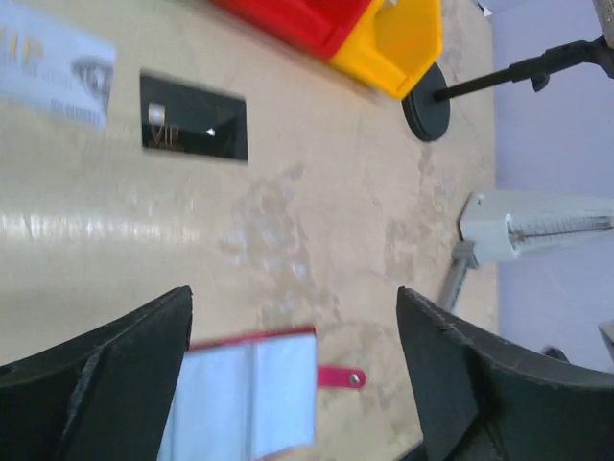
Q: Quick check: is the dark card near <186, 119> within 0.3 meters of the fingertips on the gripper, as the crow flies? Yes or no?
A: Yes
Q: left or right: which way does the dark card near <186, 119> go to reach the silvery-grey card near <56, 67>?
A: Left
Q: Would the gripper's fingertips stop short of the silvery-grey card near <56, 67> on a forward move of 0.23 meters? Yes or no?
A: No
